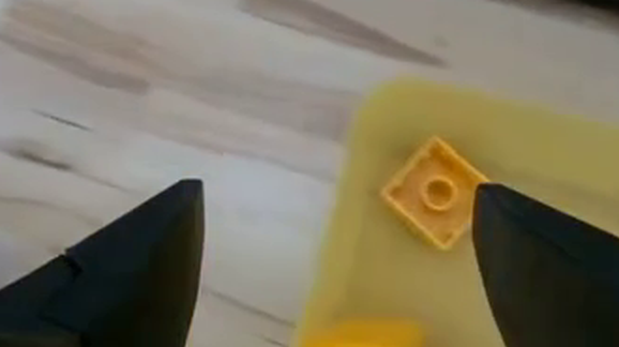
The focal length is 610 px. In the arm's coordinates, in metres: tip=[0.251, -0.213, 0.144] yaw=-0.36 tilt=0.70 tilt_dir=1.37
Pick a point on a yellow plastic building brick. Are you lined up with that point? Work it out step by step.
Yellow plastic building brick: at (436, 182)
Where the gripper would land if lowered vertically: (356, 267)
Gap right in the picture: about 0.034 m
Gap up in the picture: about 0.033 m
Picture right, in the arm's axes = (cos(yaw), sin(yaw)) = (cos(-0.36), sin(-0.36)) = (0.936, -0.352)
Picture up, in the arm's axes = (-sin(yaw), cos(yaw)) = (0.352, 0.936)
Move = gap right * picture right + gap up * picture up = 0.034 * (0.936, -0.352) + 0.033 * (0.352, 0.936) = (0.043, 0.019) m
New position = tip + move = (0.251, -0.213) + (0.043, 0.019) = (0.294, -0.194) m
Length of the move = sqrt(0.043^2 + 0.019^2) = 0.047 m
Lined up (within 0.02 m)? 0.047 >= 0.02, so no
